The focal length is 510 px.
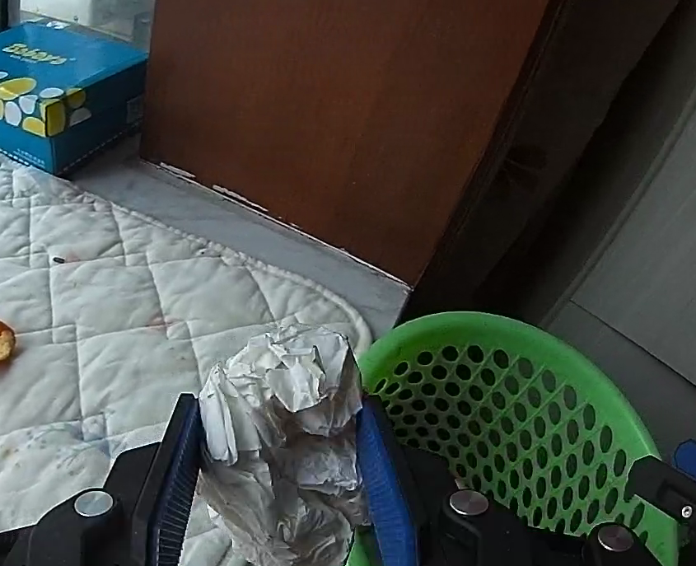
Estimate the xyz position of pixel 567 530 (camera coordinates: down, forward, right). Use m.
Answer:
(0.206, 0.365, 0.193)

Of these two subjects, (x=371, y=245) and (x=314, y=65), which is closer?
(x=314, y=65)

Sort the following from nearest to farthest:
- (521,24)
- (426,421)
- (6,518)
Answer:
(6,518), (521,24), (426,421)

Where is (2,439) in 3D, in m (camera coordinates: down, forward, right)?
(0.094, 0.237, -0.200)

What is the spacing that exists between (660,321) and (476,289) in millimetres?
317

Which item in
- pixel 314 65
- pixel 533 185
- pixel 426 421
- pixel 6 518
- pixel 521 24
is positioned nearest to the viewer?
pixel 6 518

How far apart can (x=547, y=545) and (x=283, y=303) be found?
318mm

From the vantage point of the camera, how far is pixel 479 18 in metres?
0.299

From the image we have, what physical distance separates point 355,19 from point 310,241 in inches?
7.90

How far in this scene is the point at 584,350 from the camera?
2.235ft

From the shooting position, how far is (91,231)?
1.221ft

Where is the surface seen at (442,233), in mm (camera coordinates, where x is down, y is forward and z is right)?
(-40, 406, 77)

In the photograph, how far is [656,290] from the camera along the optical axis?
22.89 inches

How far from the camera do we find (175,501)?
3.36 inches

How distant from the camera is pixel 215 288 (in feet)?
1.215

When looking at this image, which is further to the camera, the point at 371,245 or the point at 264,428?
the point at 371,245

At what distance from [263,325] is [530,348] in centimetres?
20.1

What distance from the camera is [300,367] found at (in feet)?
0.377

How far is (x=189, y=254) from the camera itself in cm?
39.0

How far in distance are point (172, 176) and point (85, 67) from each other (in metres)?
0.144

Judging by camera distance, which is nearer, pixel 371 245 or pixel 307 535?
pixel 307 535

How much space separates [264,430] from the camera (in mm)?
109

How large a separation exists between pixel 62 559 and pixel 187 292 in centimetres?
31.3
